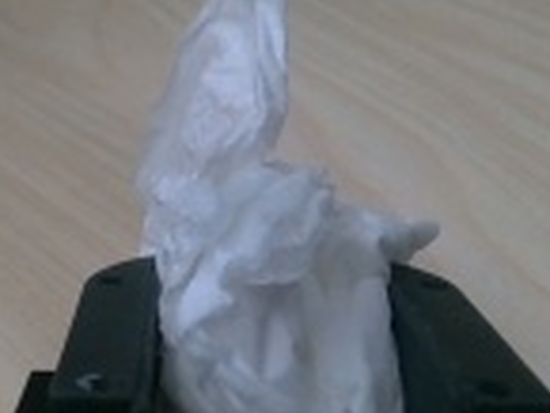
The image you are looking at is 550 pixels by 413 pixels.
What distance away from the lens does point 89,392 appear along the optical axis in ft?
0.232

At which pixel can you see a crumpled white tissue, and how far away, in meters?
[271, 361], 0.083 meters

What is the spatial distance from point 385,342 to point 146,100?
0.123 m

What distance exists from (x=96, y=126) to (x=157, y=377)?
0.401 ft

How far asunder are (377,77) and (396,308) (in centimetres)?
11.4

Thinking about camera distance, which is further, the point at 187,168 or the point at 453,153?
the point at 453,153

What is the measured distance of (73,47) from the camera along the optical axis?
0.686 feet

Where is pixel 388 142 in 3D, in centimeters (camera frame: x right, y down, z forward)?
(2.4, -1.4, 18.7)

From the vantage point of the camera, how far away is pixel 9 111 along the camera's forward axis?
197 mm

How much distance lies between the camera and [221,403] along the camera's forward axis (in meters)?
0.080

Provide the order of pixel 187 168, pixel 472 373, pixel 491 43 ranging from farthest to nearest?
pixel 491 43 > pixel 187 168 > pixel 472 373

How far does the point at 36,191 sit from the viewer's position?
0.602 feet

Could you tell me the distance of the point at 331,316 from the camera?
0.296 ft

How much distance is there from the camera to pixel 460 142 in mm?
186

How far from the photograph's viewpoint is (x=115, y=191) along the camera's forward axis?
18.2 cm

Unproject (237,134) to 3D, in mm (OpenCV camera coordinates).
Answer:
(-5, -8, 98)

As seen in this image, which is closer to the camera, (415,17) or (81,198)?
(81,198)

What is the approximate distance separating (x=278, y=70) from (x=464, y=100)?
100 mm
